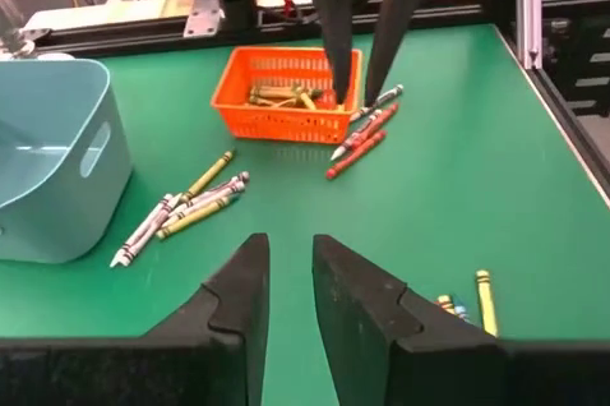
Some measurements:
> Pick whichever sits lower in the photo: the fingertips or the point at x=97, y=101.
the fingertips
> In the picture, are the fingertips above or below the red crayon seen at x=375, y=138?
below
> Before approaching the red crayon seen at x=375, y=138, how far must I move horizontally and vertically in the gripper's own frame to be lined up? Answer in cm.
12 centimetres to the right, 6 centimetres down
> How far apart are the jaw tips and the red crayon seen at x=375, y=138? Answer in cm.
36 centimetres
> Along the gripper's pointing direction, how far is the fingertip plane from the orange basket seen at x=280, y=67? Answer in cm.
43 centimetres
